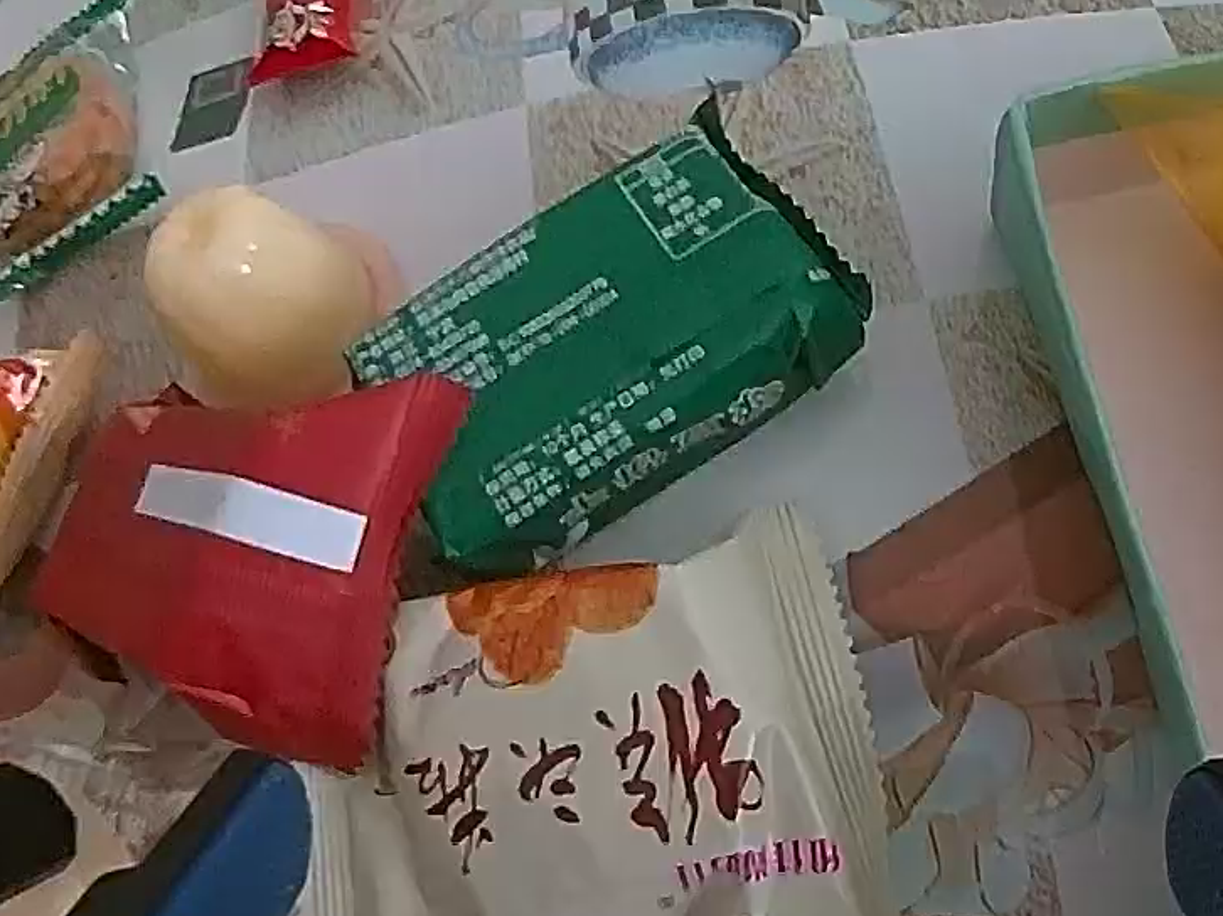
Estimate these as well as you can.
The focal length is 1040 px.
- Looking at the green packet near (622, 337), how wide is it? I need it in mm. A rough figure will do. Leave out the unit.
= 64
